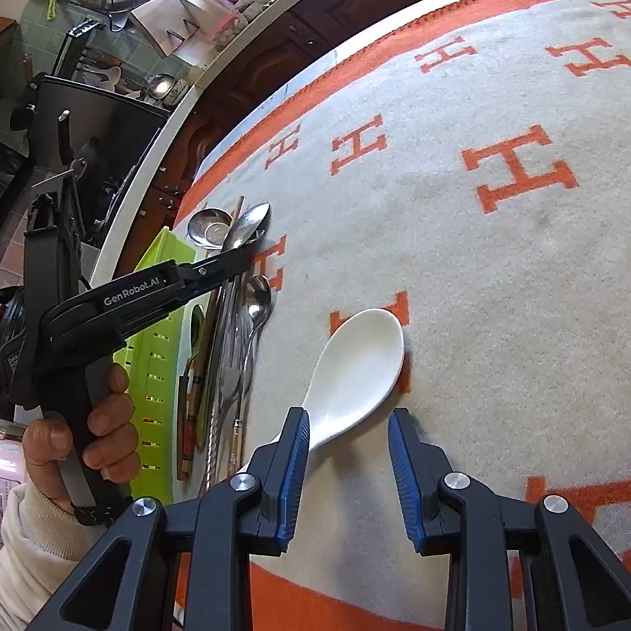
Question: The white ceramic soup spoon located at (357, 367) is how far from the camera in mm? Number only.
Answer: 144

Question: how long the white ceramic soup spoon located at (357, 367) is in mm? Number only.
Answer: 67

